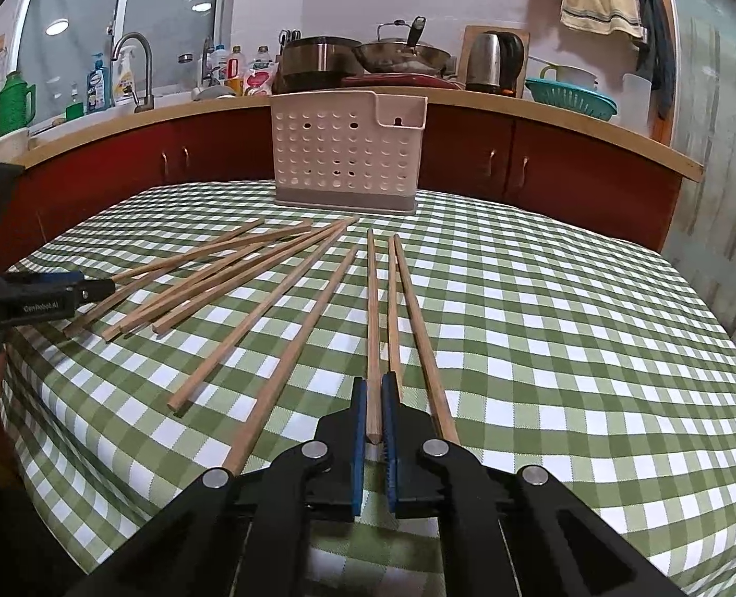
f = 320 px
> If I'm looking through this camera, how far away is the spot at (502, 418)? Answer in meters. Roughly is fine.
Approx. 0.14 meters.
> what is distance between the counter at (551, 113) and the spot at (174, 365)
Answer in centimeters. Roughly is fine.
Approx. 68 centimeters.
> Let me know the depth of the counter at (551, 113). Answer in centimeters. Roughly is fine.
Approx. 47 centimeters.
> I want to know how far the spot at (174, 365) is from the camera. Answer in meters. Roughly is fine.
Approx. 0.16 meters.
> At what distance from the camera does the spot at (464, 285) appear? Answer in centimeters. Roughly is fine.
Approx. 24 centimeters.
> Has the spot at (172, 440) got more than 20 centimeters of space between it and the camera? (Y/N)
N.
